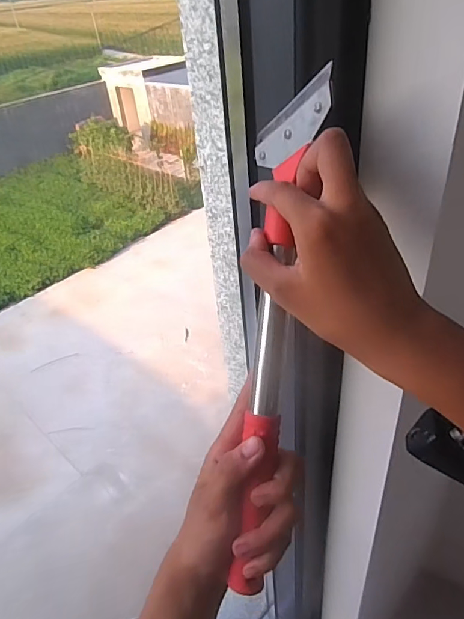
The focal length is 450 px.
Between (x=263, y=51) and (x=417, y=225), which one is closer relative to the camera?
(x=263, y=51)

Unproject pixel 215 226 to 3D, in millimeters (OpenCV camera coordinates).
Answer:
(-19, -95, 518)

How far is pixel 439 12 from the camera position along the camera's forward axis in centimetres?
27.6

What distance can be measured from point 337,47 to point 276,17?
4.8cm

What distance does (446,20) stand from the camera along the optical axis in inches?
10.80

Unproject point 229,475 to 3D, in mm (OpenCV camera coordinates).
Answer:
(-2, 107, 292)

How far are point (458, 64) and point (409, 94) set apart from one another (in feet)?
0.117

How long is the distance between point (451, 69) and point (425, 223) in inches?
4.09

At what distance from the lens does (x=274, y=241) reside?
11.98 inches

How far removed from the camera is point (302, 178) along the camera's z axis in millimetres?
287

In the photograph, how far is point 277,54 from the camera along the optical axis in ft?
1.006

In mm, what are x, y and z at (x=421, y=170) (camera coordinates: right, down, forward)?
(137, -100, 327)

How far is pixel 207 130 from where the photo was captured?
45.4 cm

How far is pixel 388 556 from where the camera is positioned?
1495 millimetres

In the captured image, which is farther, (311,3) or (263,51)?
(263,51)

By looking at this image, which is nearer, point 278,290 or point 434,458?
point 278,290

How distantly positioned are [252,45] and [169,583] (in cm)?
38.0

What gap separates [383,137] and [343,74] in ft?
0.176

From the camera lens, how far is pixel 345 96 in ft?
1.086

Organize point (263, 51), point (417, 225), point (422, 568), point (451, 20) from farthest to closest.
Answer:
1. point (422, 568)
2. point (417, 225)
3. point (263, 51)
4. point (451, 20)

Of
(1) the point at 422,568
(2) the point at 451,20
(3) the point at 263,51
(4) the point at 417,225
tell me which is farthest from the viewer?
(1) the point at 422,568

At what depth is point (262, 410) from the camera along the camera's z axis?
30.8 cm

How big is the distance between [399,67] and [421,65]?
0.015 meters
